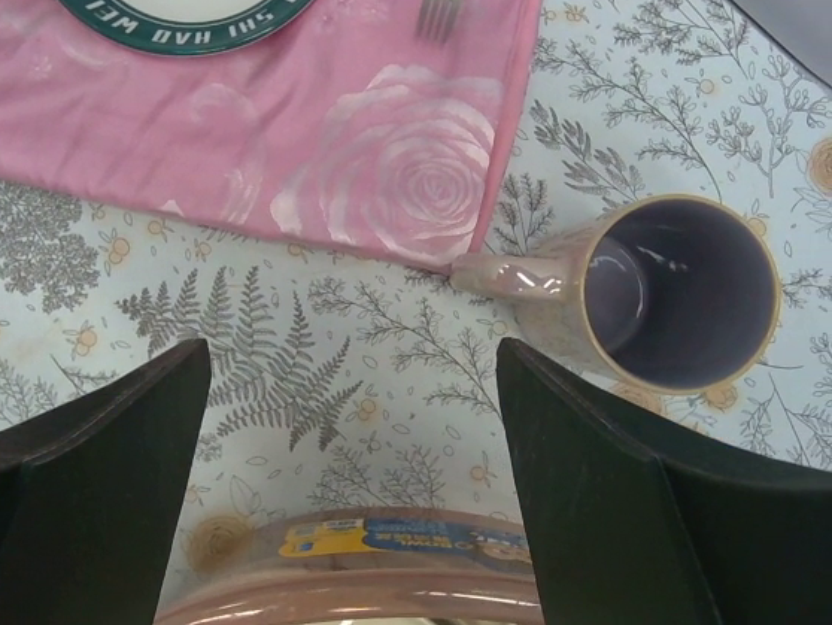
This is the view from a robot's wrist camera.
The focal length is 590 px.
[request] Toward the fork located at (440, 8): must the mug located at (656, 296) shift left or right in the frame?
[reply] Left
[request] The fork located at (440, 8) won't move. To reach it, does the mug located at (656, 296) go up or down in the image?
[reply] Up
